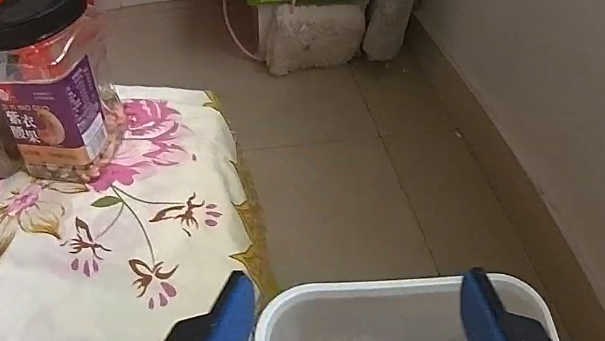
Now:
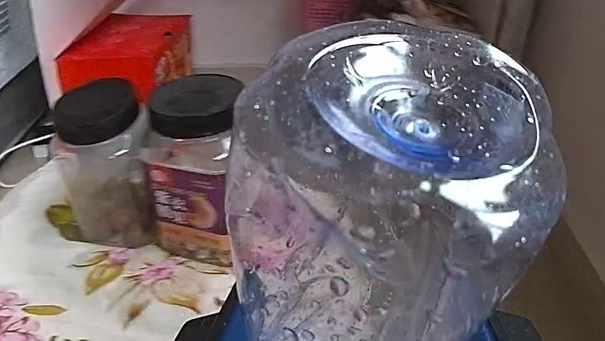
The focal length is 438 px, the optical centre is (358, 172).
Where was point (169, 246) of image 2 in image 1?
[34, 170]
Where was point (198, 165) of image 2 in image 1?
[37, 75]
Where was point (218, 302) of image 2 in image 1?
[80, 224]
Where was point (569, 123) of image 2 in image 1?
[482, 5]
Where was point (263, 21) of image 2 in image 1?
out of view
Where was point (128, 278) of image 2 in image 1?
out of view
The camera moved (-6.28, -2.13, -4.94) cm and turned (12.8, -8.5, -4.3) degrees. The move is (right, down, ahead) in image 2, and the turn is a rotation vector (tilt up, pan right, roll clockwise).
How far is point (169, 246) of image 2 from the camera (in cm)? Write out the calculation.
Same point in image 1: (34, 170)
Lens distortion: too large to triangulate
Depth ≈ 41.7 cm
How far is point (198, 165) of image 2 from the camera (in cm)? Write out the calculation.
Same point in image 1: (37, 75)
Lens distortion: too large to triangulate
Depth ≈ 35.3 cm
